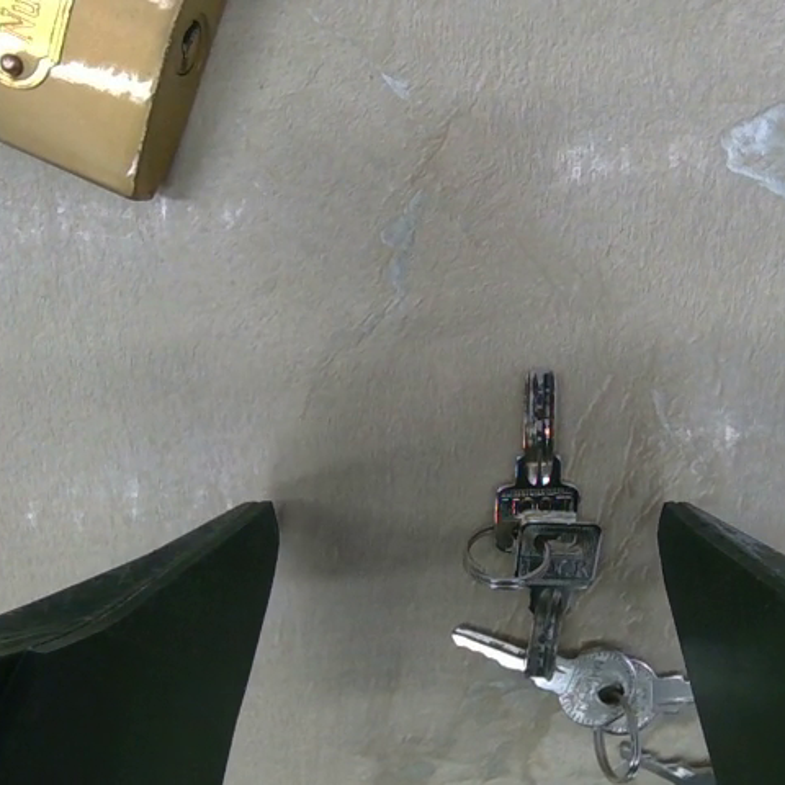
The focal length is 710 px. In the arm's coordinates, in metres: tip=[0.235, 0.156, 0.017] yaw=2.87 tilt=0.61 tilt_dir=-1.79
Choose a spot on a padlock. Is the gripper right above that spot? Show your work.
Padlock: pixel (66, 74)
Spot straight below the gripper: (468, 513)
Offset right in the picture ≈ -0.068 m
Offset up in the picture ≈ 0.086 m
Picture right, in the arm's axes = (cos(yaw), sin(yaw)) = (cos(2.87), sin(2.87)) = (-0.963, 0.268)
Picture up, in the arm's axes = (-sin(yaw), cos(yaw)) = (-0.268, -0.963)
Move = offset right * picture right + offset up * picture up = -0.068 * (-0.963, 0.268) + 0.086 * (-0.268, -0.963) = (0.042, -0.101) m
Goal = tip + move = (0.235, 0.156) + (0.042, -0.101) = (0.277, 0.055) m
Distance to move = sqrt(0.042^2 + (-0.101)^2) = 0.109 m
Lined up (within 0.02 m)? 0.109 >= 0.02, so no
